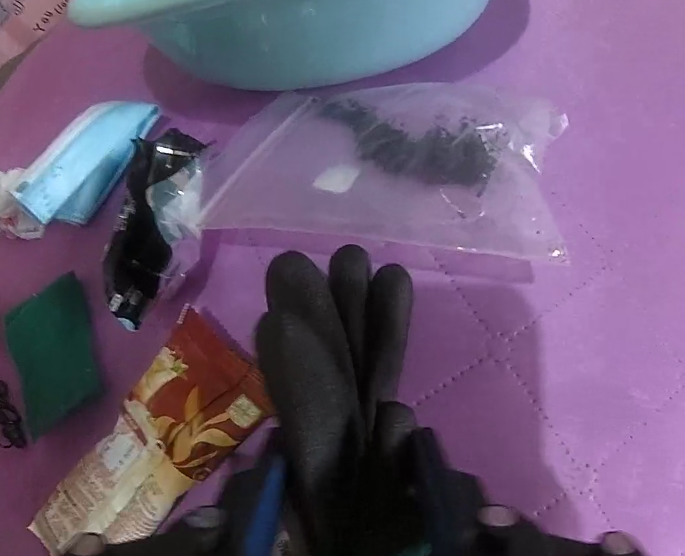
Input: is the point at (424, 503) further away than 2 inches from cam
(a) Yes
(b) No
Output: a
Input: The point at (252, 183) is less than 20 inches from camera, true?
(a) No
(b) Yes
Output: b
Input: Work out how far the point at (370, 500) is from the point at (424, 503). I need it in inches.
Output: 0.9 inches.
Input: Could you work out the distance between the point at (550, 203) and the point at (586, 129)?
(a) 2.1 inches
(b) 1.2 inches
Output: a
